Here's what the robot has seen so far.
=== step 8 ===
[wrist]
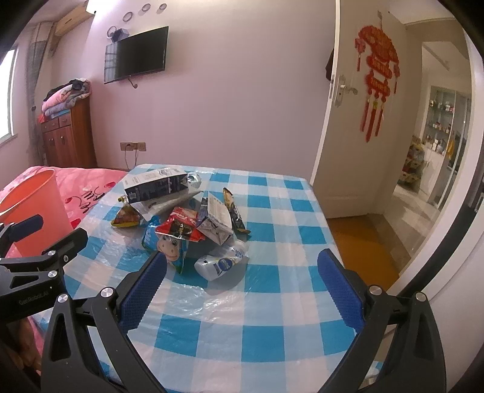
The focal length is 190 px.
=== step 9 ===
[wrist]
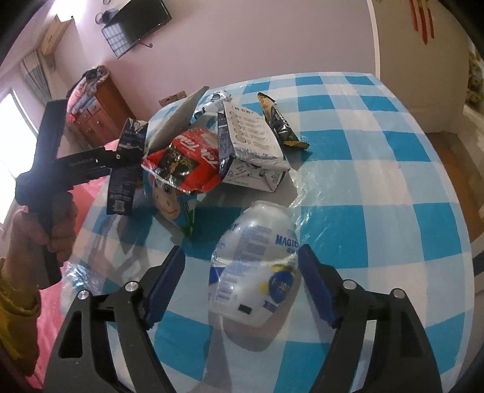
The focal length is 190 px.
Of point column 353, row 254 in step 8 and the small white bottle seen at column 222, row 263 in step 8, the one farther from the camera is point column 353, row 254 in step 8.
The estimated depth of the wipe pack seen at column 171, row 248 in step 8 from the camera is 0.27 m.
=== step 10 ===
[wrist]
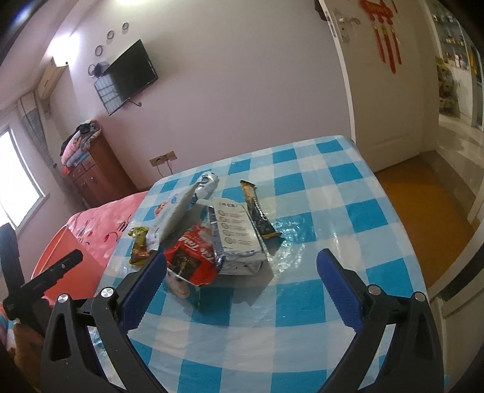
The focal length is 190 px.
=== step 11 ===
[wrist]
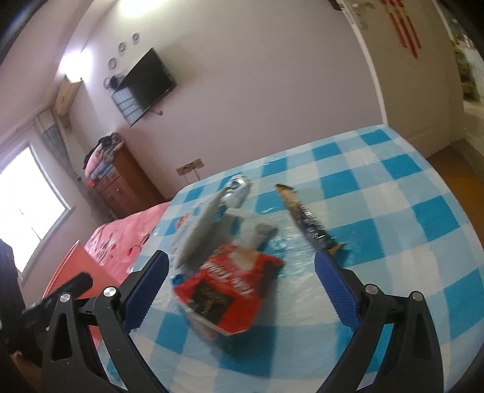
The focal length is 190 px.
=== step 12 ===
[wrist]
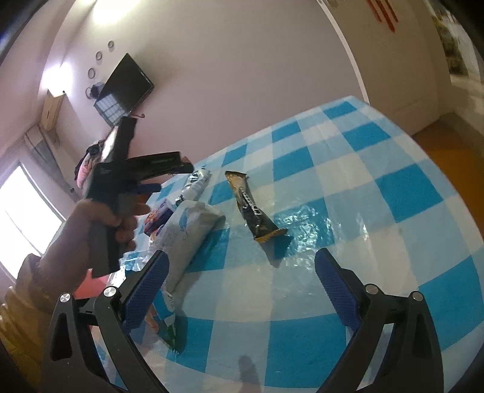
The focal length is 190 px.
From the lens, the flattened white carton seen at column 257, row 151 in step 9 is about 0.16 m away.
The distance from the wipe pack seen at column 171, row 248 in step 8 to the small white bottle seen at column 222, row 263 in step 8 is 0.08 m.
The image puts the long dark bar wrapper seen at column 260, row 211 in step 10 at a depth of 0.28 m.
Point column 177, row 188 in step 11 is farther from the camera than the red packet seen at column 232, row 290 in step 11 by 1.90 m.
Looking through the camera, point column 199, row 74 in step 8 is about 1.22 m away.
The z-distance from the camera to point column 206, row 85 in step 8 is 1.26 m.
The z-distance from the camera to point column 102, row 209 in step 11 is 2.25 m.
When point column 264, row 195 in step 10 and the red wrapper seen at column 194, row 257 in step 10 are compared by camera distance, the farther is point column 264, row 195 in step 10.
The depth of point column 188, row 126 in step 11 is 1.49 m.
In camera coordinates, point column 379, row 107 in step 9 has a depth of 0.21 m.
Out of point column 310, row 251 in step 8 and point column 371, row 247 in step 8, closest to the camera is point column 310, row 251 in step 8.
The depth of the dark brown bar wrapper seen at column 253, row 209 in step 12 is 0.19 m.
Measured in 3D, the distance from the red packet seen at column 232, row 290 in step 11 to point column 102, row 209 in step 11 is 3.01 m.
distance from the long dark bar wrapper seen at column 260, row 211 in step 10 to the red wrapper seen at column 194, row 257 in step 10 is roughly 0.12 m
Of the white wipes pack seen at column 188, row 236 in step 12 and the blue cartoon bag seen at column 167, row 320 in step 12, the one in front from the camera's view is the blue cartoon bag.
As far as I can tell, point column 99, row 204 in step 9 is 0.29 m from the camera.
